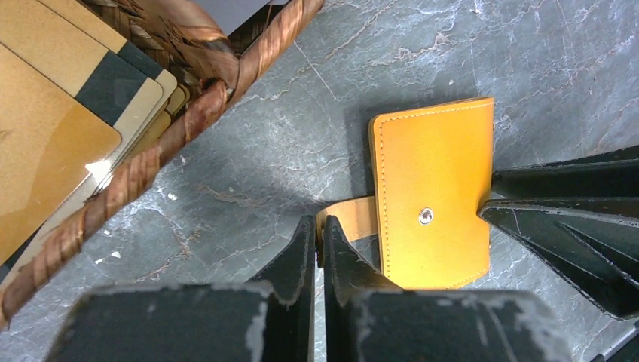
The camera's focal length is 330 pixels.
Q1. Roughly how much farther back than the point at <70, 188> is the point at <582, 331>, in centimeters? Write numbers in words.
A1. Eighteen centimetres

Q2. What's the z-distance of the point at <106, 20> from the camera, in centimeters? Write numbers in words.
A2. Ten centimetres

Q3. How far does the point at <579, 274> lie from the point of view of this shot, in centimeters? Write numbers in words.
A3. Sixteen centimetres

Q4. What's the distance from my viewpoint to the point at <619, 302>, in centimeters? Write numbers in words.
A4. Sixteen centimetres

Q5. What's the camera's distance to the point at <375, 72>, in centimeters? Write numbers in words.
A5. Fifteen centimetres

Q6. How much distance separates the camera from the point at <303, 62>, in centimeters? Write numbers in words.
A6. Fourteen centimetres

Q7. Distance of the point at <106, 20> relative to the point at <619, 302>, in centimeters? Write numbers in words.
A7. Twenty-four centimetres

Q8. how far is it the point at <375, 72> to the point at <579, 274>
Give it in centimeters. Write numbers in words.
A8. Fourteen centimetres

